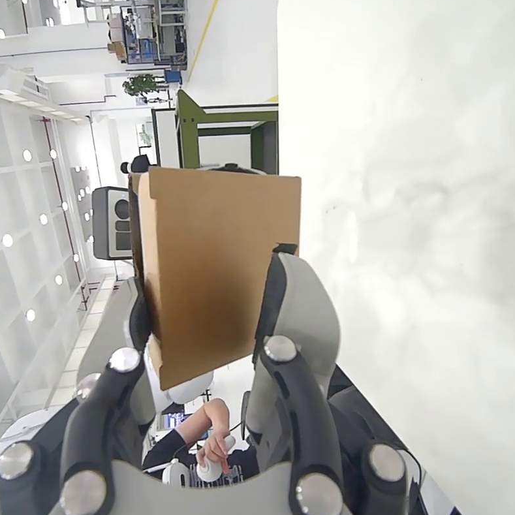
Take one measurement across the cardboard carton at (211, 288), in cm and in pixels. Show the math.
True span ≈ 8.3 cm
Endpoints: (208, 370), (216, 171)
Apparent span = √((216 − 208)² + (370 − 171)²) = 199 px
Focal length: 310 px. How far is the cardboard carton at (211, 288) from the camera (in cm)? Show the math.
Depth = focal length × true span ÷ apparent span = 310 × 8.3 ÷ 199 = 12.9 cm
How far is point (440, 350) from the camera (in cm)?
29.0
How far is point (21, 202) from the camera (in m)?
5.344
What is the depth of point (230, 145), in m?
1.347
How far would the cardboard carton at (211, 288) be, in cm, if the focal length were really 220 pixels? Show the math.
Depth = focal length × true span ÷ apparent span = 220 × 8.3 ÷ 199 = 9.2 cm
